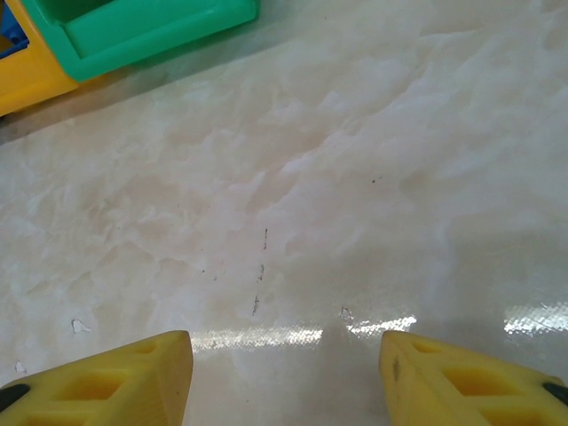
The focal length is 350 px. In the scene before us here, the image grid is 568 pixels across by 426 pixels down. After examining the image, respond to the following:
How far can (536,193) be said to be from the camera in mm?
120

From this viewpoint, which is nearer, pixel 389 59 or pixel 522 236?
pixel 522 236

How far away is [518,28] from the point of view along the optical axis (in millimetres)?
136

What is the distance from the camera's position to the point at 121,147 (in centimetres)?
21.8

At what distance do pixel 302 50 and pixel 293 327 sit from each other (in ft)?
0.445

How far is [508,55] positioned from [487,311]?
9.9cm

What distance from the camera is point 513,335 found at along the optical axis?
0.370 ft

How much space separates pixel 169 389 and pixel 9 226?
0.803 feet

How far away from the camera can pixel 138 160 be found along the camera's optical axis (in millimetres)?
209

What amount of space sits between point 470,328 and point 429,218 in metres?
0.041

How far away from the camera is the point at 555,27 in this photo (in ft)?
0.429

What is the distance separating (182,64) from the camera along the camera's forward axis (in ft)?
0.702

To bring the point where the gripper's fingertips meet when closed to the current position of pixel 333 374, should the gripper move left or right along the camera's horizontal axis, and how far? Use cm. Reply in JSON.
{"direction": "right", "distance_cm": 1.8}

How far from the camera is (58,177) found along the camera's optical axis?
238 mm

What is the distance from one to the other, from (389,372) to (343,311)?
5.1 centimetres

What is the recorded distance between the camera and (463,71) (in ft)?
0.463

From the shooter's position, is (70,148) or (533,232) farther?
(70,148)

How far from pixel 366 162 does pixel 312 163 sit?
2.5cm

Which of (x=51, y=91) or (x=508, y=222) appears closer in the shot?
(x=508, y=222)

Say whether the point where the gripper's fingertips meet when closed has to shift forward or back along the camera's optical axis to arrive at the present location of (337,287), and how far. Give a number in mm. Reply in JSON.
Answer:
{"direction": "forward", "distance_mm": 47}

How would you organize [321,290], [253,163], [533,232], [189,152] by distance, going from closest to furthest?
[533,232]
[321,290]
[253,163]
[189,152]

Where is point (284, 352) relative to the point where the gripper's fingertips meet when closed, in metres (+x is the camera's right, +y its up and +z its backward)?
(-0.001, -0.020, -0.049)

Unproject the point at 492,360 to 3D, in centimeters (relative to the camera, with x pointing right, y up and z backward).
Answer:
(4.3, -3.0, -7.2)

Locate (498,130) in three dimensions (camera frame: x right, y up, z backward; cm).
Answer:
(8.1, 3.3, -13.0)

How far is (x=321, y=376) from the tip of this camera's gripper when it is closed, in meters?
0.051

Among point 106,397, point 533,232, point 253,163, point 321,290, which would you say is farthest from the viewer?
point 253,163

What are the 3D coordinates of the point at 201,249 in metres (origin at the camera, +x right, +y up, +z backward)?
(-0.041, -0.016, -0.173)
